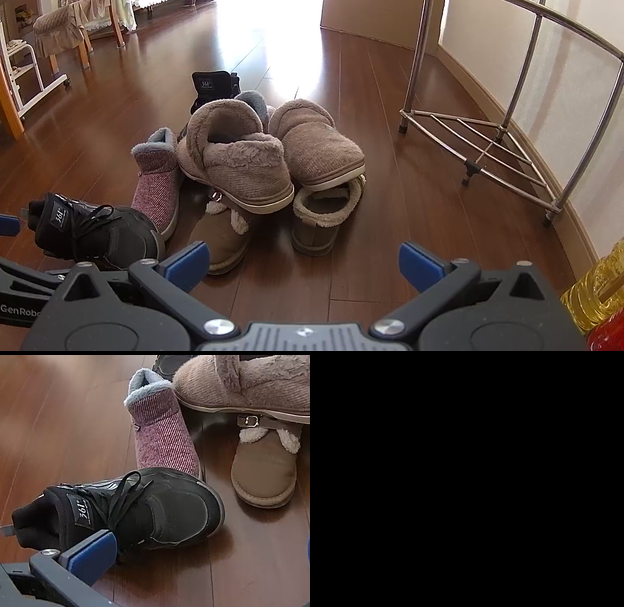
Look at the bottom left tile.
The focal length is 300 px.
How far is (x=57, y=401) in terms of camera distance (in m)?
0.76

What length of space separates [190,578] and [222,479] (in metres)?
0.17

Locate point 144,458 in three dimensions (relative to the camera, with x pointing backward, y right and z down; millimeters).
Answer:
(-474, -16, -35)

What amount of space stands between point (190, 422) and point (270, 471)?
0.22 metres

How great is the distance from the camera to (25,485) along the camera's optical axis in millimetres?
616

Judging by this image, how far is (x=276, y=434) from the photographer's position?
40.6 cm

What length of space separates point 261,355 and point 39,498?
0.35 m

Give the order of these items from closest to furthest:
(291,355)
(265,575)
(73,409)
(291,355), (265,575), (73,409)

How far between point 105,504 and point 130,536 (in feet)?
0.16

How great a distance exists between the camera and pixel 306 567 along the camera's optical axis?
13.87 inches

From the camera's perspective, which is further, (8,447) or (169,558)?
(8,447)

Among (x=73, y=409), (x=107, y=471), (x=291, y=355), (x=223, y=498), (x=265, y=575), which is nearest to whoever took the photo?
(x=291, y=355)

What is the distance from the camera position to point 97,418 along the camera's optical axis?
26.01 inches

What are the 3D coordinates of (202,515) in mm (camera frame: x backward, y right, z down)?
(-368, 58, 42)

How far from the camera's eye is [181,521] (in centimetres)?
37.1

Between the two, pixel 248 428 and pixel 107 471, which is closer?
pixel 248 428

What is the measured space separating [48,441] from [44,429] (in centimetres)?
5.7

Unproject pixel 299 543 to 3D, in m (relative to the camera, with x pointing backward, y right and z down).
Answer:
(-0.374, 0.194, 0.088)

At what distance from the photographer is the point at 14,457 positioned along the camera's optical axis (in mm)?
684

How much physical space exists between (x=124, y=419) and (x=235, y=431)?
0.24 m

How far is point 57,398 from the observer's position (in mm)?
764

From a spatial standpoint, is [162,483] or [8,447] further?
[8,447]

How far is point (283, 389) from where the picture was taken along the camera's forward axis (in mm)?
329
